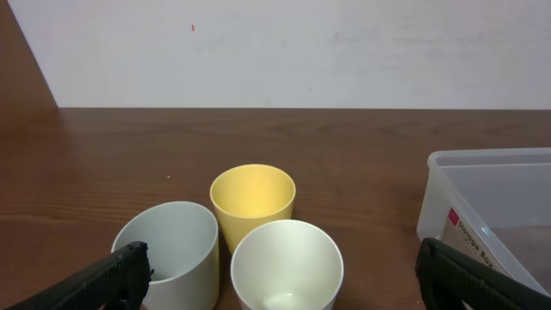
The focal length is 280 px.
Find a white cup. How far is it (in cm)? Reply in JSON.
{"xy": [287, 267], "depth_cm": 23.6}
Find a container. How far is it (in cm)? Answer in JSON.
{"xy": [486, 202], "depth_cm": 29.9}
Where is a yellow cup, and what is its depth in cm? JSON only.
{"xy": [253, 189], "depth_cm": 29.5}
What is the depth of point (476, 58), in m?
0.53
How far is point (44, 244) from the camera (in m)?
0.31
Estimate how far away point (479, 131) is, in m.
0.52
